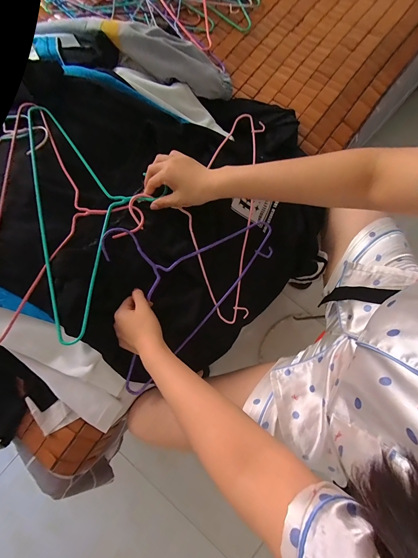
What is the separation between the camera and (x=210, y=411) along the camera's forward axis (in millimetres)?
306

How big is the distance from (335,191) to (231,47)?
0.558 metres

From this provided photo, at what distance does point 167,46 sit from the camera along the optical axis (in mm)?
467

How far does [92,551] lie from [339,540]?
4.741 feet

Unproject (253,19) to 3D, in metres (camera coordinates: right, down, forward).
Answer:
(0.113, -0.650, 0.656)

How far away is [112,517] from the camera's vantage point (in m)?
1.219

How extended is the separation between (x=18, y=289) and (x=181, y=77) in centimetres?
48.5

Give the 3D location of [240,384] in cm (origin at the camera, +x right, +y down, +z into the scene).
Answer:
(6.5, 21.6, 53.6)

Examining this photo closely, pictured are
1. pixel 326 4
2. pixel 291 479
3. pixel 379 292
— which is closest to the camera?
pixel 291 479

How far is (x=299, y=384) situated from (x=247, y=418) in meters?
0.176

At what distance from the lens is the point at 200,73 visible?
1.655 ft

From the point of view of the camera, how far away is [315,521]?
7.51 inches

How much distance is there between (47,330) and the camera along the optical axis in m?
0.438

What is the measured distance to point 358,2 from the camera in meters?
0.664

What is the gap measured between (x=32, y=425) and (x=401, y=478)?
0.554 m

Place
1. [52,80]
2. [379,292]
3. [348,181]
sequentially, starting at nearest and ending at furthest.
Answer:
1. [348,181]
2. [379,292]
3. [52,80]

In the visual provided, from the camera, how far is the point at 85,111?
1.538 feet

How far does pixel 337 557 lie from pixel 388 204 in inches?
13.27

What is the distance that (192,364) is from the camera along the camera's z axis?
23.06 inches

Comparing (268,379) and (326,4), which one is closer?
(268,379)

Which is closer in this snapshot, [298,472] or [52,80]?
[298,472]

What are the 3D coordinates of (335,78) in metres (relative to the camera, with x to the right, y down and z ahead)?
(0.304, -0.481, 0.628)

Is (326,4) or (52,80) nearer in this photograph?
(52,80)
